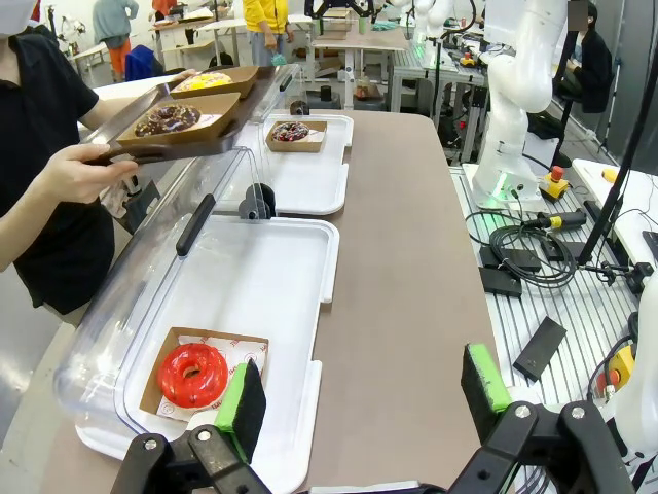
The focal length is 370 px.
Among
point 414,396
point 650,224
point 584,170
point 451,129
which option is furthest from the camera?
point 451,129

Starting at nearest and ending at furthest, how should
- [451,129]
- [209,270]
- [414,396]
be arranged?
[414,396] → [209,270] → [451,129]

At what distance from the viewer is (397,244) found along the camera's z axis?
2.139ft

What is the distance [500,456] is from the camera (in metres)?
0.071

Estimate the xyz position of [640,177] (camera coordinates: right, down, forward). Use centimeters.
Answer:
(116.0, -27.8, 102.2)

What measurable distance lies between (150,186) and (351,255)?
1511 millimetres

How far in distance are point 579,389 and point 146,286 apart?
2.411 ft

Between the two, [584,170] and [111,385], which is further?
[584,170]

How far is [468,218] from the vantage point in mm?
946

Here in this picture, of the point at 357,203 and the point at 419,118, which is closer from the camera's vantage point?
the point at 357,203

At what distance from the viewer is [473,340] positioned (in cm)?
50.4

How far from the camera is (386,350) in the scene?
495mm

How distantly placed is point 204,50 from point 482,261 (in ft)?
12.932

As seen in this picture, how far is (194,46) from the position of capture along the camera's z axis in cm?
347.3

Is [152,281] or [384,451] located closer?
[152,281]

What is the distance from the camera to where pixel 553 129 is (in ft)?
6.650

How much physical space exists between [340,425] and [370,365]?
3.70 inches

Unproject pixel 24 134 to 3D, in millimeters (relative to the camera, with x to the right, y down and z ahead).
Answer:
(-506, -196, 450)

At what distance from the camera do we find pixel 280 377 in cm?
45.6

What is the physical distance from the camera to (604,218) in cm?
60.9

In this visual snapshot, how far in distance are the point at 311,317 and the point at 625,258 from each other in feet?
2.946

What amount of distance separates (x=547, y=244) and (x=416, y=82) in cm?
266.1

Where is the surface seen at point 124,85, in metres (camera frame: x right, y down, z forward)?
(-1.010, -0.826, 1.536)
